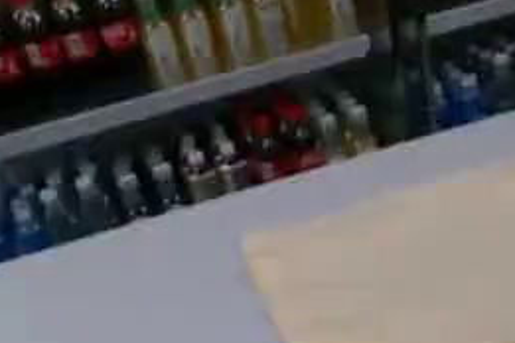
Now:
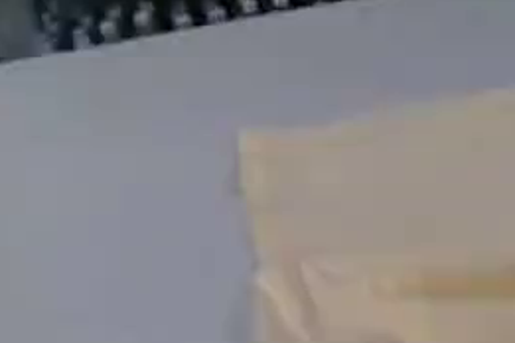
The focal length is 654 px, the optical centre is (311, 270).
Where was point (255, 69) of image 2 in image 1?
[217, 271]
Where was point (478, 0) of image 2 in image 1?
[453, 157]
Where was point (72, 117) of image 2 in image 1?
out of view
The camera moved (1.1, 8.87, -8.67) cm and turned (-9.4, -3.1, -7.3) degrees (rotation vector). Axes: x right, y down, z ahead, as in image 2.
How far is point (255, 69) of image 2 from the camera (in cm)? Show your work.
Match in image 1: (217, 271)
Lens distortion: small
Without the rotation = (217, 271) rotated by (9.4, 3.1, 7.3) degrees = (259, 153)
Shift in y = 153 - 69 = 84 px
Pixels from centre = 153 - 270 = -117 px
Depth = (focal length * move down - pixels from centre * move ahead) / shift = (654 * 8.87 - (-117) * (-8.67)) / 84 = (5800.98 - 1014.39) / 84 = 4786.59 / 84 = 57.0 cm
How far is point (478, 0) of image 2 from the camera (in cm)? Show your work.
Match in image 1: (453, 157)
Lens distortion: small
Without the rotation = (453, 157) rotated by (9.4, 3.1, 7.3) degrees = (518, 63)
Shift in y = 63 - 0 = 63 px
Pixels from centre = 63 - 270 = -207 px
Depth = (focal length * move down - pixels from centre * move ahead) / shift = (654 * 8.87 - (-207) * (-8.67)) / 63 = (5800.98 - 1794.69) / 63 = 4006.29 / 63 = 63.6 cm
